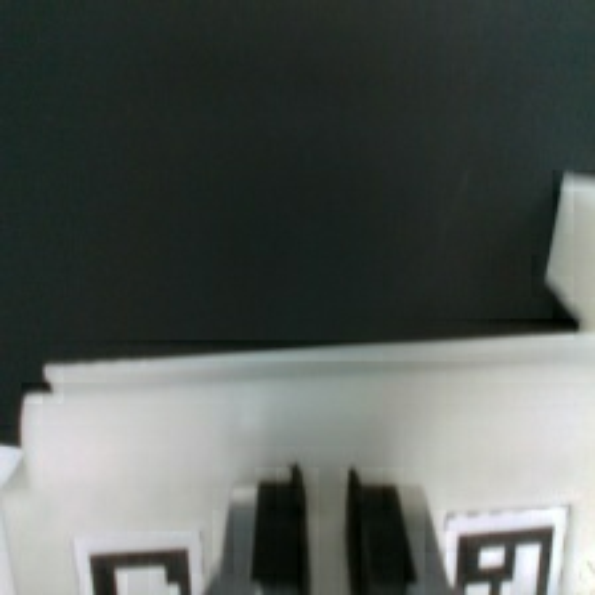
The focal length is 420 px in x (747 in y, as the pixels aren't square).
The point at 314,43 is at a depth of 128 millimetres.
The point at 498,235 has a depth from the camera of 141 millimetres.
The straight-line distance between the point at 338,126 and the point at 484,102 is 46 millimetres.
From where the picture was taken, the point at 179,181 is about 137 millimetres away.
The point at 484,102 appears at a camera distance of 132 millimetres.
